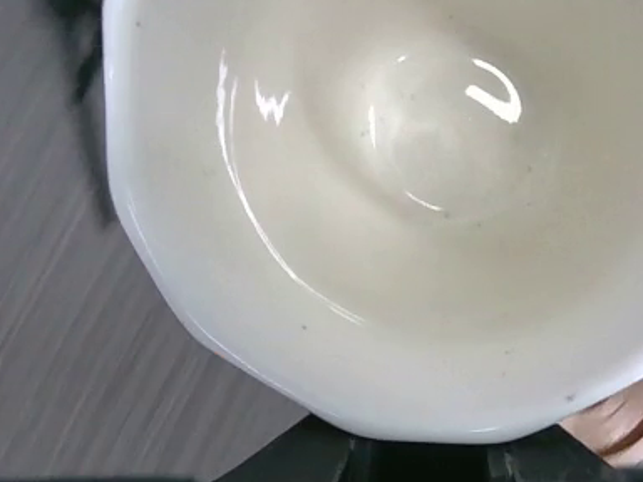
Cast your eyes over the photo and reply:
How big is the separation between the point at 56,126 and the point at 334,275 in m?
0.35

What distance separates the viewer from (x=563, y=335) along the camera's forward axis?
0.297ft

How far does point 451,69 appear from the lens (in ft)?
0.38

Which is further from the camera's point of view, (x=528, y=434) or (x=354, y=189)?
(x=354, y=189)

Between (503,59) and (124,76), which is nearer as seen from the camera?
(124,76)

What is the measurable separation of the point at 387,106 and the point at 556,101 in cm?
2.7

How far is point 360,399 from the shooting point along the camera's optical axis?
94mm

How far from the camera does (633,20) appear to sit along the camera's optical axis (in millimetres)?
92

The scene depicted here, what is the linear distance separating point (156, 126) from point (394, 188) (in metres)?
0.04

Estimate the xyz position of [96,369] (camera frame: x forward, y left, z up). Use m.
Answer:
(0.398, 0.115, -0.067)

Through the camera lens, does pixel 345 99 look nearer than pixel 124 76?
No

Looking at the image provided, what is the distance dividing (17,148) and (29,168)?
1.3 centimetres

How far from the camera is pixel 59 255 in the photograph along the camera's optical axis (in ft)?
1.34

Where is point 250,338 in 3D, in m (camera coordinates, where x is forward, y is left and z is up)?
(0.094, 0.009, -0.013)

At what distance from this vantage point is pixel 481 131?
117 mm

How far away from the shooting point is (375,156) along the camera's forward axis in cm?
11.9

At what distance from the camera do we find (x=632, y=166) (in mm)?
95

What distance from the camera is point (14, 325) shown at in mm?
408

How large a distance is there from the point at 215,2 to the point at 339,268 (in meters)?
0.04

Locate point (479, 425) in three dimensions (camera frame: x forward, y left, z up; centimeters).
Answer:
(9.1, -2.0, -2.4)

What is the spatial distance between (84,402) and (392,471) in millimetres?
326
